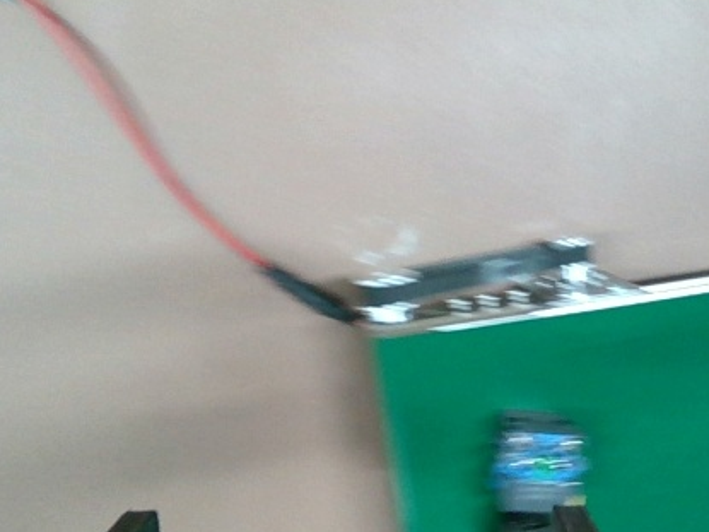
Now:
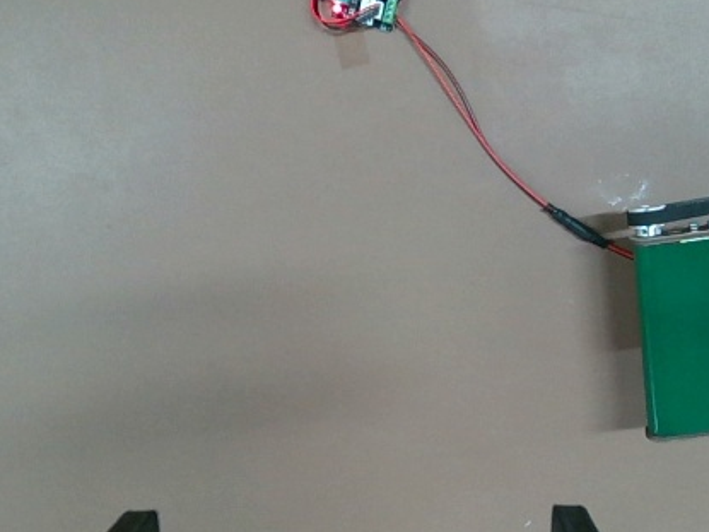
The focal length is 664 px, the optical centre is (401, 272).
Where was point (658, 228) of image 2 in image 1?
[410, 310]
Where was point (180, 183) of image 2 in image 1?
out of view
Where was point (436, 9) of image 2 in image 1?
out of view
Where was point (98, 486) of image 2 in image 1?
out of view
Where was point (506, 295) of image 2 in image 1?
[214, 394]
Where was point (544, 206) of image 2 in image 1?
[258, 263]
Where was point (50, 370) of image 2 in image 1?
out of view
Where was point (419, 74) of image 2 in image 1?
[57, 64]
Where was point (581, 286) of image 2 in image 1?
[324, 380]
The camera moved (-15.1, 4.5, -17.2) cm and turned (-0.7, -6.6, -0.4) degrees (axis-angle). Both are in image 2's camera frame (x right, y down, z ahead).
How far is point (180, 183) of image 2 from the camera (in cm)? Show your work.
In image 1: out of view, so can't triangulate
Depth ≈ 54.9 cm
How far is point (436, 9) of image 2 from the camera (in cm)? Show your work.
In image 1: out of view, so can't triangulate
Depth ≈ 51.9 cm
